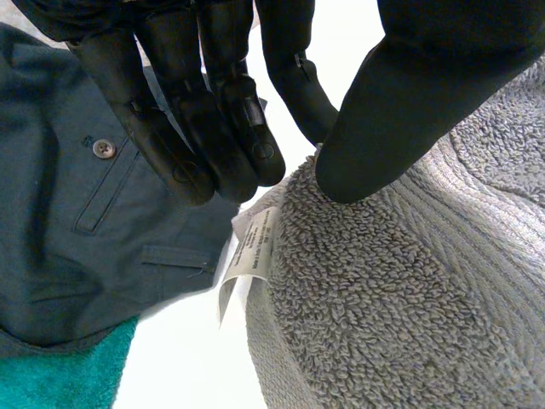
> Could you tell me how far apart point [61, 95] and the pocket at pixel [106, 192] really are? (in metres) Roughly is fine.
About 0.08 metres
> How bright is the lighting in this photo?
The lighting is bright, with the white surface looking washed out.
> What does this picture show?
A black robotic hand is reaching over a grey towel on a white surface, with a dark garment and a teal cloth nearby.
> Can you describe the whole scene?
A black robotic hand comes in from the top, with its fingertips at the edge of a grey terry towel that has a white label. To the left is a dark garment with a button and slit-like pocket details, and a teal fluffy cloth is in the bottom left corner. Everything rests on a white surface.
> Under 0.31 metres from the camera, point [188, 236]? Reply YES or NO.
YES
> Now determine: the pocket at pixel [106, 192] or point [237, 122], which is farther from the camera?
The pocket at pixel [106, 192]
